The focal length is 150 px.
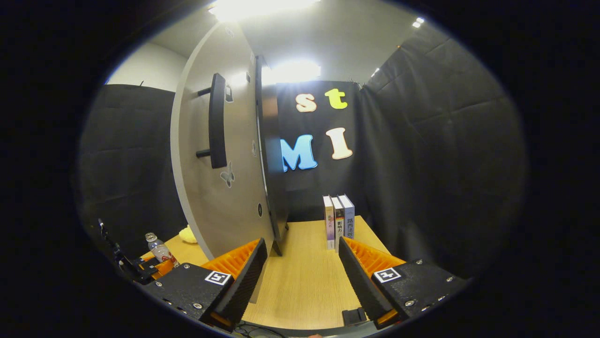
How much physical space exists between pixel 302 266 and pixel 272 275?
0.351 feet

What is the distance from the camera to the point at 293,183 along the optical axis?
1067mm

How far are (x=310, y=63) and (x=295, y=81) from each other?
5.001 feet

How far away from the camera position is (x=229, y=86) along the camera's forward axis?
21.7cm

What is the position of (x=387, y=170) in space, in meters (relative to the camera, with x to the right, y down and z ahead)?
(0.574, -0.019, 0.883)

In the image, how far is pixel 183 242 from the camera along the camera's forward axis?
511mm

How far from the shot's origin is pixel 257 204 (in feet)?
1.142

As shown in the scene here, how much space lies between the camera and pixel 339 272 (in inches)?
14.02

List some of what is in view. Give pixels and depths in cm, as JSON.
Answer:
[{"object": "cabinet door", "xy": [213, 154], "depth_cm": 13.1}]

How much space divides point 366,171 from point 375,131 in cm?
35.1

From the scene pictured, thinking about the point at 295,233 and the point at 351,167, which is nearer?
the point at 295,233

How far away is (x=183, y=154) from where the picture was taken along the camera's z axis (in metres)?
0.112

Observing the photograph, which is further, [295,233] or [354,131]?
[354,131]

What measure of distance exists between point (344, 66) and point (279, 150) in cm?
269.3

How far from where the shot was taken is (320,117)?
1.133 metres

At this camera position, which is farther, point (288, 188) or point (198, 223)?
point (288, 188)

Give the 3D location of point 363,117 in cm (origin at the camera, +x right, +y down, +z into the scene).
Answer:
(52.2, -51.5, 109.2)

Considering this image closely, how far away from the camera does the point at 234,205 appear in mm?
224
